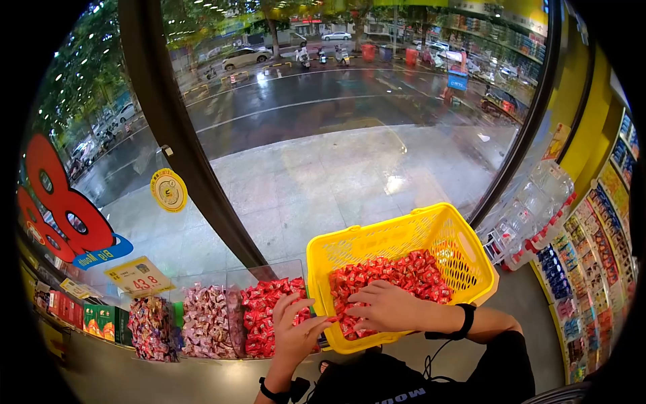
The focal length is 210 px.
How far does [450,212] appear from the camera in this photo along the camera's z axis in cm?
57.4

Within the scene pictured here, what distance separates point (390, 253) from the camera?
700 mm

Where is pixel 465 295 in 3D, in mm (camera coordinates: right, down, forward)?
(410, 260, 491)

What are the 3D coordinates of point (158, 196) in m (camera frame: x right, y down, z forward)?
(-0.327, -0.025, 0.289)

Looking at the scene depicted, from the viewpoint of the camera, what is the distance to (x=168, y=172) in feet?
0.901

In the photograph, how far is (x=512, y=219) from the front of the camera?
3.815ft

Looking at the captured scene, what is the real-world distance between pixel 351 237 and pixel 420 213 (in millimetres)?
220

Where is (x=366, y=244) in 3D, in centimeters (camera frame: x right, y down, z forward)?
(10.6, 10.3, 60.7)

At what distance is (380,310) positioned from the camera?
31.7 cm

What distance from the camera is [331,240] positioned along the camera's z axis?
1.792 feet

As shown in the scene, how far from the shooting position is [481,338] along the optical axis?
10.56 inches

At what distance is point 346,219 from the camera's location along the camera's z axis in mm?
2058

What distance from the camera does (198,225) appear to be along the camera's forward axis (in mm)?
2244
